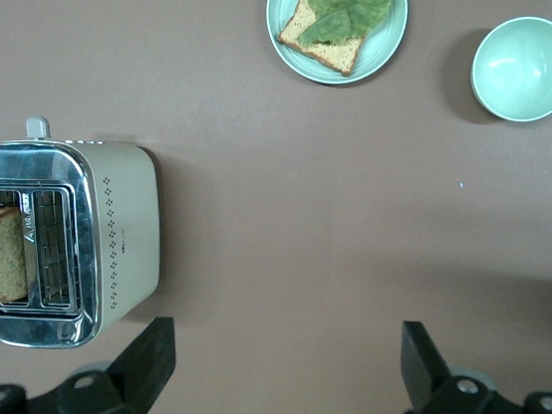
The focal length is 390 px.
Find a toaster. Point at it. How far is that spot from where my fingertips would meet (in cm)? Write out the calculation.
Where the fingertips would meet: at (288, 342), depth: about 16.4 cm
Toaster: at (85, 194), depth: about 44.0 cm
Forward = object depth - fingertip depth = 44.0 - 16.4 = 27.6 cm
Right of the fingertips: about -25.1 cm
Down from the fingertips: about -6.4 cm
Total distance = sqrt(forward^2 + right^2 + down^2) = sqrt(27.6^2 + (-25.1)^2 + (-6.4)^2) = 37.9 cm
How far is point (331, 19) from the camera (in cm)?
52.9
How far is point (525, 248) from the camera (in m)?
0.583
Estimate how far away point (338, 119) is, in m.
0.579
